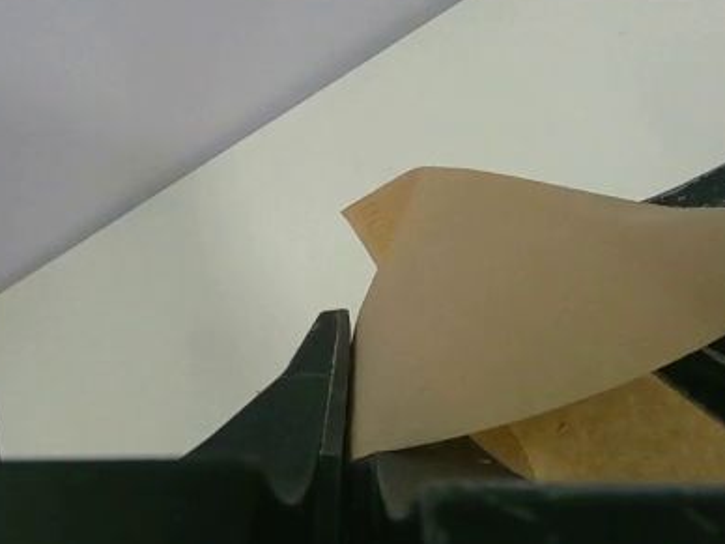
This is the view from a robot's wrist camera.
If I'm looking through this camera, how far away is the surface at <716, 137>?
a: 241 cm b: 58 cm c: 489 cm d: 118 cm
b
So which is further, the surface at <189, 423> or the surface at <335, 425>?
a: the surface at <189, 423> b: the surface at <335, 425>
a
Depth reading at the surface at <292, 206>?
a: 68 cm b: 23 cm c: 33 cm d: 47 cm
a
Would the surface at <314, 206> be more than 100 cm from the camera in this shot?
a: No b: Yes
a
From where this photo was taken, how far away is the surface at <284, 343>?
a: 63 cm b: 499 cm c: 251 cm d: 126 cm
a
